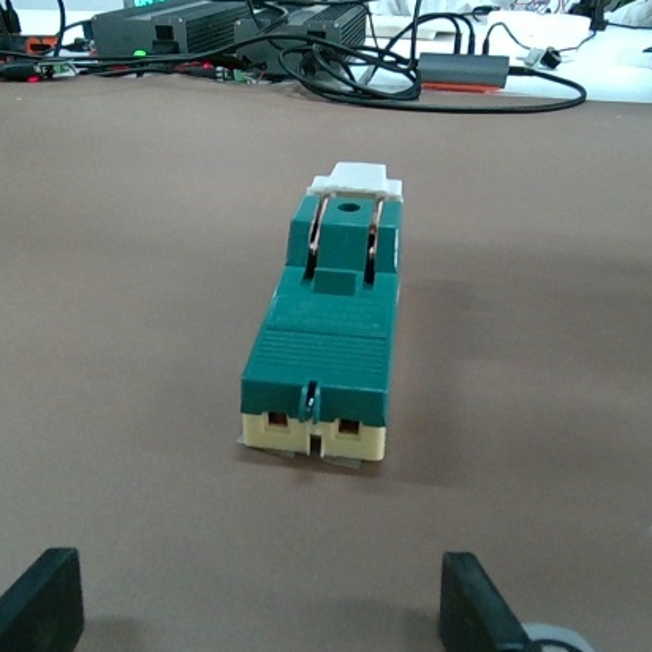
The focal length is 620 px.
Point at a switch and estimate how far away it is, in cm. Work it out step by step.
Location: (323, 329)
Endpoints: (269, 304), (397, 315)
Size in pixels = √((397 - 269)² + (315 - 304)²) = 128 px
True size ≈ 4.4 cm
Distance from the camera = focal length × true size / size in pixels = 620 × 4.4 / 128 = 21.3 cm
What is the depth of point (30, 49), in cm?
74.5
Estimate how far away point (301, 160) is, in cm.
43.6
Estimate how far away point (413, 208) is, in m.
0.363
